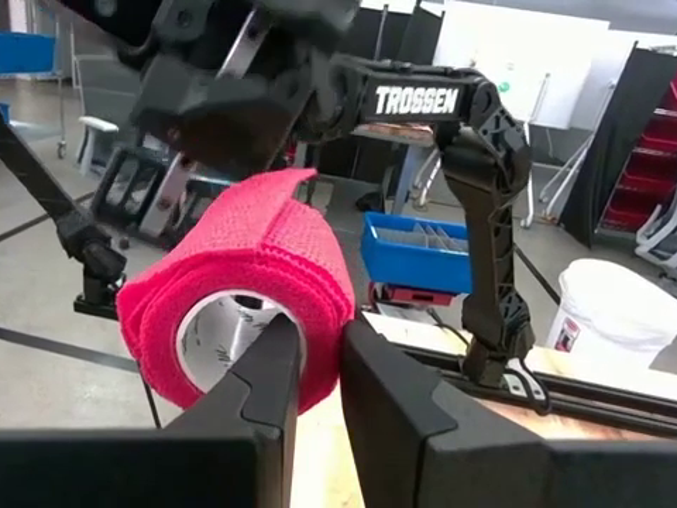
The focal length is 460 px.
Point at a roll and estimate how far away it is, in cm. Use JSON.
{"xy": [254, 267], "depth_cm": 9.6}
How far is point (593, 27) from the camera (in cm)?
394.5
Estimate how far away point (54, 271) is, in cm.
244.5
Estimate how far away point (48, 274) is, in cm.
242.3
